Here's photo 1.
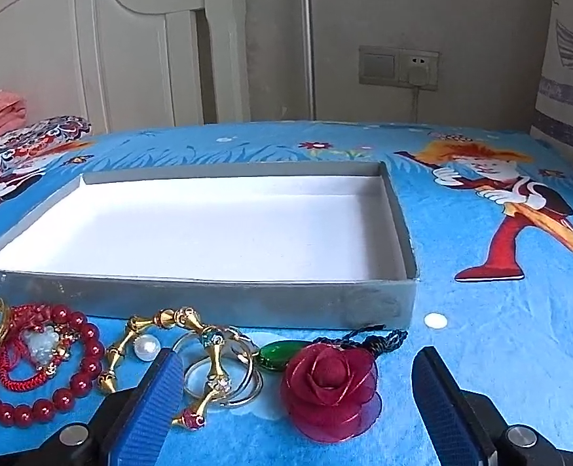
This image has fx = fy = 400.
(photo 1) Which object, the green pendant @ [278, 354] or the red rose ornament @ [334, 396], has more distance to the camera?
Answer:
The green pendant.
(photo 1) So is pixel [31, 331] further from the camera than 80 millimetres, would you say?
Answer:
Yes.
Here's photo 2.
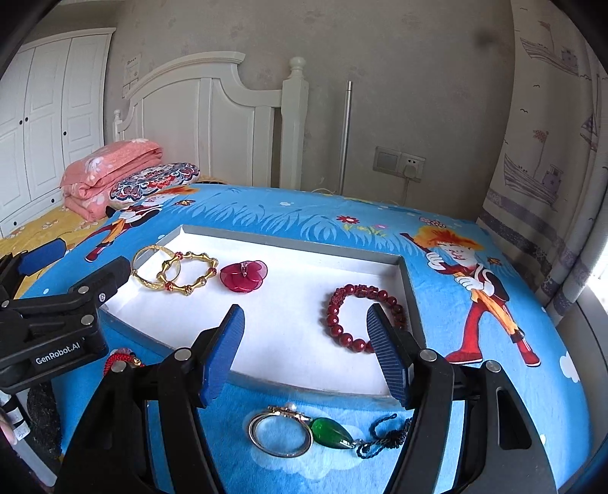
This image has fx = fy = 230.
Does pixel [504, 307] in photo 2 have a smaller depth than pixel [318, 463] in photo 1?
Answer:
No.
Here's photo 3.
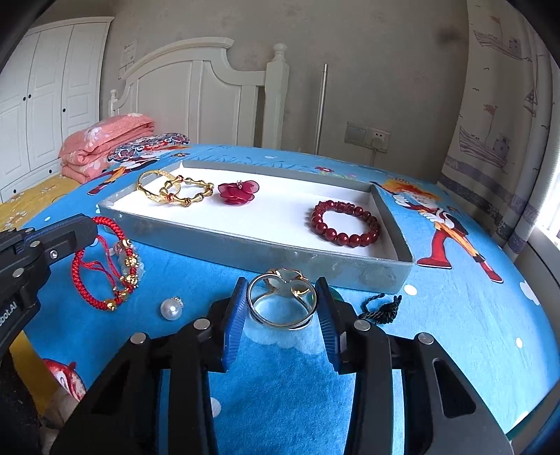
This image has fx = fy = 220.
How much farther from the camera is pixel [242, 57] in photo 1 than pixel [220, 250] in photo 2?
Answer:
588 millimetres.
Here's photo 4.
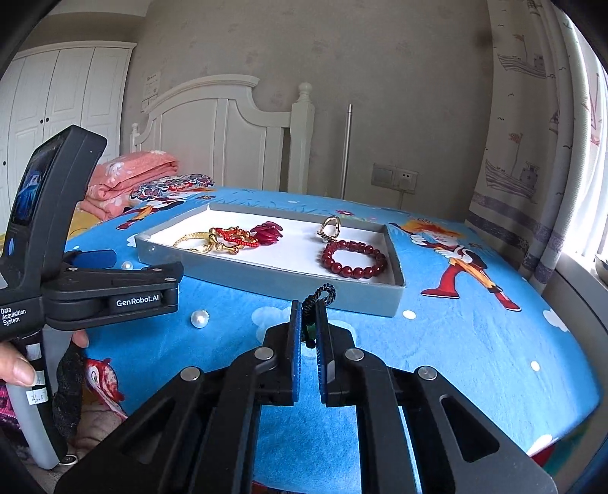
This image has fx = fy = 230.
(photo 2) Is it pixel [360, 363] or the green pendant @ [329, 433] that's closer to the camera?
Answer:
The green pendant @ [329, 433].
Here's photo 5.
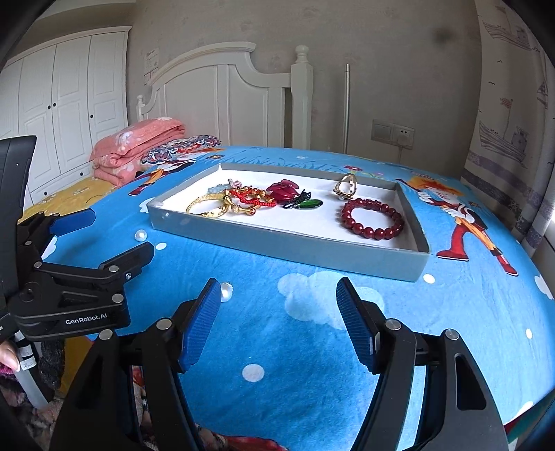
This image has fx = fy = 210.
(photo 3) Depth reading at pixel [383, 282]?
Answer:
141 millimetres.
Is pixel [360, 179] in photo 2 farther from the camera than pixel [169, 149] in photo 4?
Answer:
No.
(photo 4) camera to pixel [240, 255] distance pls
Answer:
271 millimetres.
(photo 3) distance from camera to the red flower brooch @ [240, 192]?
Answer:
236 millimetres.
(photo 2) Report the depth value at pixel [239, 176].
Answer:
927 millimetres.
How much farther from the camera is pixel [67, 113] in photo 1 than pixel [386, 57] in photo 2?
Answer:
536 millimetres.
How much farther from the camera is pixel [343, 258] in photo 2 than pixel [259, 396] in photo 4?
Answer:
205 millimetres.
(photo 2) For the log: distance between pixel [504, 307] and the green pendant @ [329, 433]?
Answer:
277 millimetres.
